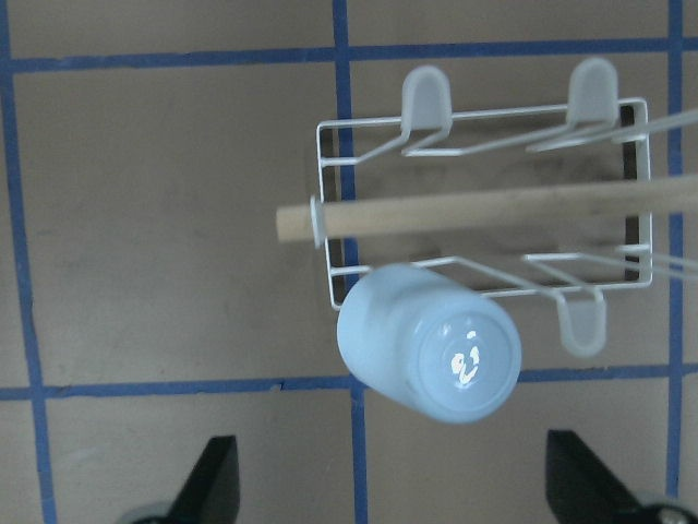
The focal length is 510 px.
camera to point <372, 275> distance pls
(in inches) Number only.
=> 10.8
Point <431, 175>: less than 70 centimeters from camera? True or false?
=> True.
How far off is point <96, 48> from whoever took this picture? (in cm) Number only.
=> 34.9
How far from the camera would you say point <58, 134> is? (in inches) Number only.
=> 14.0
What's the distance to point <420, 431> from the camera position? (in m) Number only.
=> 0.378
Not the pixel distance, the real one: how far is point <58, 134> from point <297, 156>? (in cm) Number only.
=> 16.8
